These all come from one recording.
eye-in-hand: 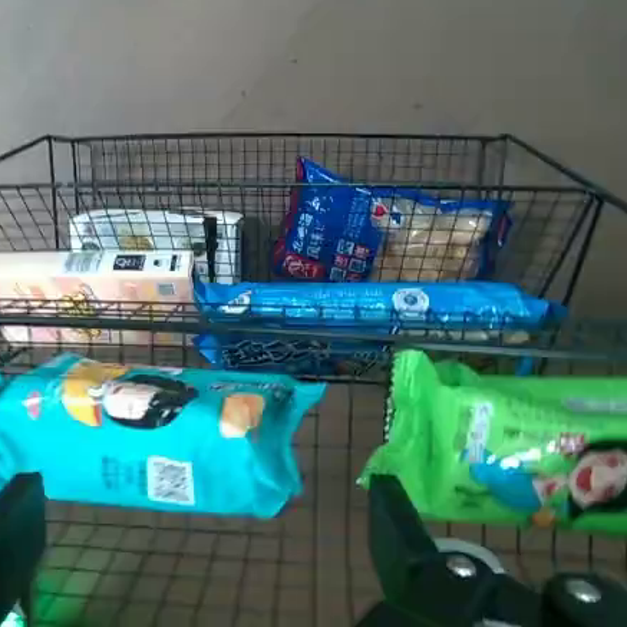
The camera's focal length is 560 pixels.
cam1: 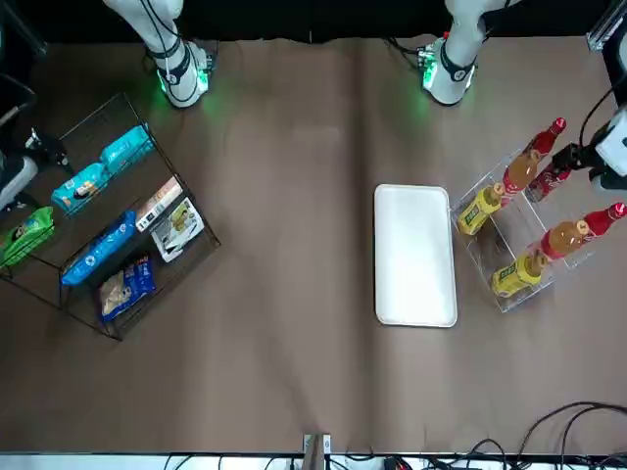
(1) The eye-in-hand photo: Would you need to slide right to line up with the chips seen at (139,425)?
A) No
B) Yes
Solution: A
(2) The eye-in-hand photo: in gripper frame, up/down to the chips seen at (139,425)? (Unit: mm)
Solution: Up: 8 mm
